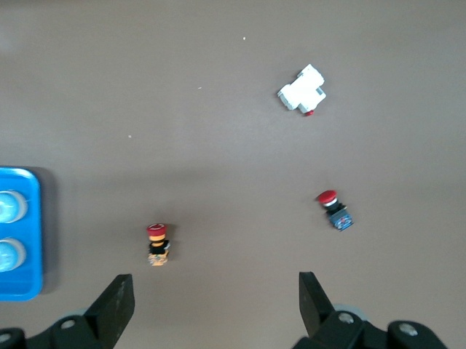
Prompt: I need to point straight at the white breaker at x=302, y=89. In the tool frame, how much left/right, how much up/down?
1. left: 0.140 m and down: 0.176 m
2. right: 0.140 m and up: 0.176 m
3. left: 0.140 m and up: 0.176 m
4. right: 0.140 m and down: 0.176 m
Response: 2

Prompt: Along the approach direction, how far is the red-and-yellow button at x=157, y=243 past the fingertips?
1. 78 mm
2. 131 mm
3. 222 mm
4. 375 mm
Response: 4

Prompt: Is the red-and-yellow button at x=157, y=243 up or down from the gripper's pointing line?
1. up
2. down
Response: 2

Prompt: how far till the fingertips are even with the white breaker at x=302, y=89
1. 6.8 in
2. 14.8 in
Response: 2

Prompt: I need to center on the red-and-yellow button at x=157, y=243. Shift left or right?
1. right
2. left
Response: 2

